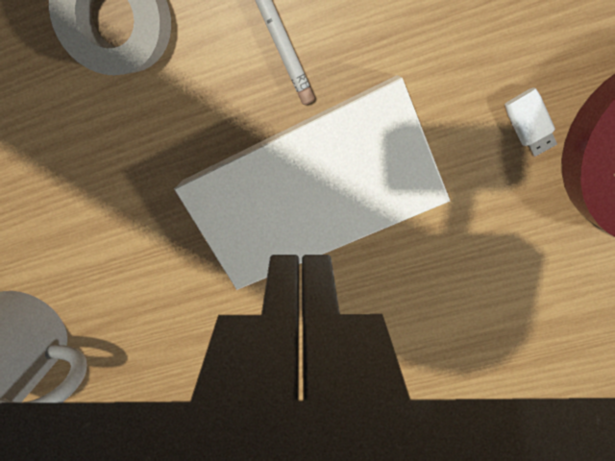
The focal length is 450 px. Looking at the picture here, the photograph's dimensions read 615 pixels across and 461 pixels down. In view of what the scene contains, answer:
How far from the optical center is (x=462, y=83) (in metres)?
0.265

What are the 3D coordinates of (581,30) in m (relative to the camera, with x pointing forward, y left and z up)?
(0.252, -0.153, 0.112)

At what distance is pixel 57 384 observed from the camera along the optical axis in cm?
37.0

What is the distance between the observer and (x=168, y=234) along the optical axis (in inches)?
12.31

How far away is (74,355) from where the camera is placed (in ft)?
1.045

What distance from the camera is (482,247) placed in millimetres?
305

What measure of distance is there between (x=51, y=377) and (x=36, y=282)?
8.9 cm

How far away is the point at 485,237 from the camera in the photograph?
302 millimetres

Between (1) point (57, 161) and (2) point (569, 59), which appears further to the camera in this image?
(1) point (57, 161)

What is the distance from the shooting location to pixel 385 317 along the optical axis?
0.330m

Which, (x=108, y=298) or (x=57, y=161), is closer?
(x=57, y=161)

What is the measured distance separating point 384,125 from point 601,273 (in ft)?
0.614

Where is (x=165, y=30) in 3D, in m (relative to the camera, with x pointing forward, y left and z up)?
(0.254, 0.080, 0.112)

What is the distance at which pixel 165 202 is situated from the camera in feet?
0.995

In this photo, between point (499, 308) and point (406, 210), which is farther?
point (499, 308)

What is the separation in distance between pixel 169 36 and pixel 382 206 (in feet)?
0.526

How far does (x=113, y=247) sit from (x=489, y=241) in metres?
0.259
